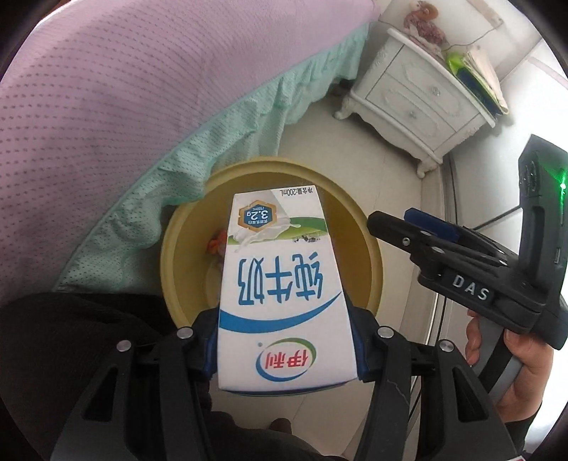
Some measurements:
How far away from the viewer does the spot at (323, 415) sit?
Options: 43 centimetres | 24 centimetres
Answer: 43 centimetres
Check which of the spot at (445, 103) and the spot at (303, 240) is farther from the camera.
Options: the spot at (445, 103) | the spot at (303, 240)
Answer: the spot at (445, 103)
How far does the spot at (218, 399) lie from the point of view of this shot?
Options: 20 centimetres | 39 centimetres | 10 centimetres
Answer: 39 centimetres
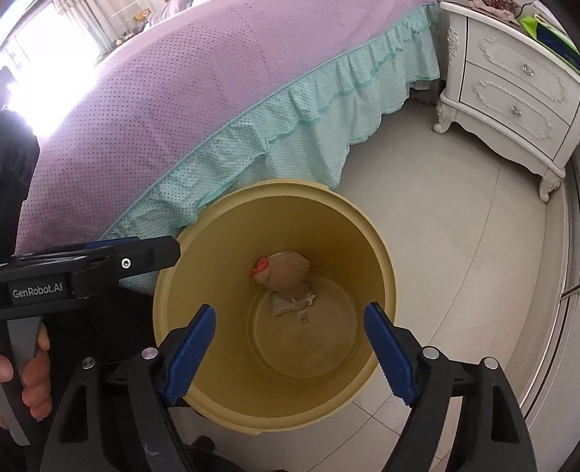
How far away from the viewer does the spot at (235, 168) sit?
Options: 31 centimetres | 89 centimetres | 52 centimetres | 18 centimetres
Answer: 31 centimetres
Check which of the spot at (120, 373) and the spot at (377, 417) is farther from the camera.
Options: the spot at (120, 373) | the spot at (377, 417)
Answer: the spot at (377, 417)
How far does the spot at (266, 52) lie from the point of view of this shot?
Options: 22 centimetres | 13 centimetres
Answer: 22 centimetres
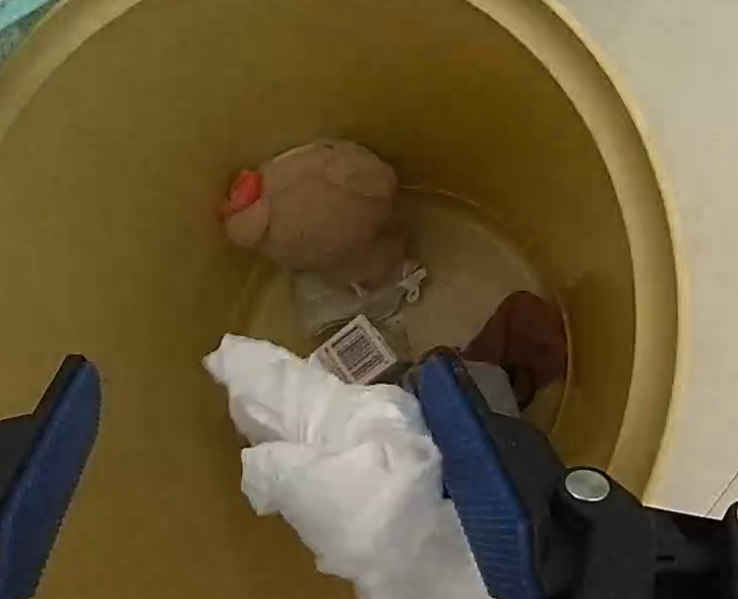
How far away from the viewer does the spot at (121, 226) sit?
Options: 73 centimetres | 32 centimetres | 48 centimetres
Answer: 32 centimetres
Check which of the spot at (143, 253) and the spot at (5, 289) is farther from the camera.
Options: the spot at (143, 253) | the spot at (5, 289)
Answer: the spot at (143, 253)
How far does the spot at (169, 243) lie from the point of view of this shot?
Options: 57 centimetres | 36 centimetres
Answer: 36 centimetres
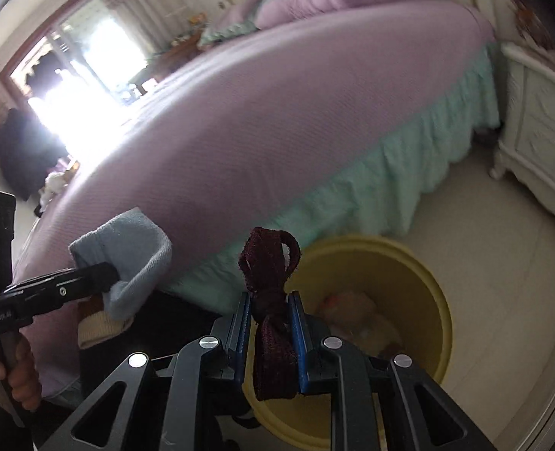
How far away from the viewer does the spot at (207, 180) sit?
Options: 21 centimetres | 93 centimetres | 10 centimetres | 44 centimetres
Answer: 21 centimetres
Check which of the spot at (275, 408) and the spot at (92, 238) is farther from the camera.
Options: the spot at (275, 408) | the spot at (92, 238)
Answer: the spot at (275, 408)
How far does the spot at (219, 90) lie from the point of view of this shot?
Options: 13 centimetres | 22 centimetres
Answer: 22 centimetres
